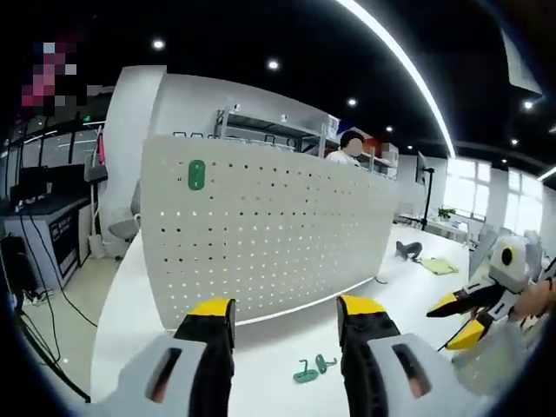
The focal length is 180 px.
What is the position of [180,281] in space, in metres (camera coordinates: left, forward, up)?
(0.176, 0.266, -0.117)

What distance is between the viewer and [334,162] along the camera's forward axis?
0.373 metres

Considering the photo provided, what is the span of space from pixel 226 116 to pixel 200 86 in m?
0.999

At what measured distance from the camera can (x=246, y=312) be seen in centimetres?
35.0

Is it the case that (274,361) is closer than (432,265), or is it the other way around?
(274,361)

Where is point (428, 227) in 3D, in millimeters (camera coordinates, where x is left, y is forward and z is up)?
(-2646, 2545, -258)

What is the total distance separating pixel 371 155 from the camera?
340.2 cm

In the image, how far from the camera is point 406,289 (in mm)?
520

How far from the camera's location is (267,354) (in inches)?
10.92

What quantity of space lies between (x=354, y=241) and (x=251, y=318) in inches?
13.18

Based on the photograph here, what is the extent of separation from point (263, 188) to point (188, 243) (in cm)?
15.5

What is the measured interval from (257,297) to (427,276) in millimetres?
765

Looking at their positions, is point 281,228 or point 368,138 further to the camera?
point 368,138

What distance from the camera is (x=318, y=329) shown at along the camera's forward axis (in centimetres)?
35.7

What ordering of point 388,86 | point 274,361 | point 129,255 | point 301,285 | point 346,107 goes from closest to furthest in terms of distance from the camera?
point 274,361 < point 301,285 < point 129,255 < point 388,86 < point 346,107

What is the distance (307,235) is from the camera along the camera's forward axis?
38.2 centimetres

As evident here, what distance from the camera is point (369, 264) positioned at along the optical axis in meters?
0.566

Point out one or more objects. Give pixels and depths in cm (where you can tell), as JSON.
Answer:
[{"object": "white tabletop", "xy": [130, 295]}, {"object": "white pegboard", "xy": [269, 234], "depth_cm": 33.5}, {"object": "green plate", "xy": [196, 174], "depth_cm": 24.7}]
